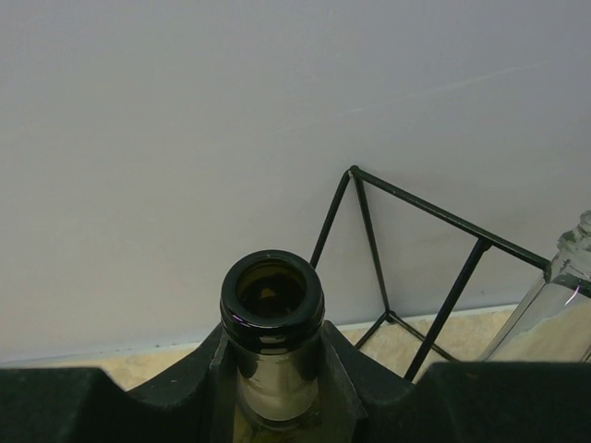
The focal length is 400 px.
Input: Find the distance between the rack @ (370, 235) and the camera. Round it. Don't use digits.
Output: Eleven inches.
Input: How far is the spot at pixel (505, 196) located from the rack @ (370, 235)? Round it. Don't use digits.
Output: Three inches.
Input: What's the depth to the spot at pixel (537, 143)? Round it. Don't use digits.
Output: Nine inches.
